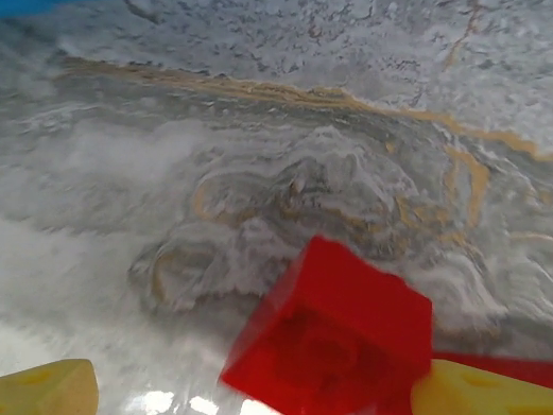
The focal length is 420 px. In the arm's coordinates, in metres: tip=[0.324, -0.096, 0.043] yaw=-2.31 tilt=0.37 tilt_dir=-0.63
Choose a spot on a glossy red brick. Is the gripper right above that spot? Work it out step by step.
Glossy red brick: at (332, 338)
Spot straight below the gripper: (254, 367)
Error right in the picture ≈ 0.017 m
Error up in the picture ≈ 0.011 m
Picture right, in the arm's axes = (cos(yaw), sin(yaw)) = (cos(-2.31), sin(-2.31)) = (-0.674, -0.739)
Picture up, in the arm's axes = (-sin(yaw), cos(yaw)) = (0.739, -0.674)
Move = error right * picture right + error up * picture up = 0.017 * (-0.674, -0.739) + 0.011 * (0.739, -0.674) = (-0.003, -0.020) m
Target = tip + move = (0.324, -0.096) + (-0.003, -0.020) = (0.321, -0.116) m
Length of the move = sqrt((-0.003)^2 + (-0.020)^2) = 0.02022 m
Lined up (within 0.02 m)? 0.02022 >= 0.02, so no
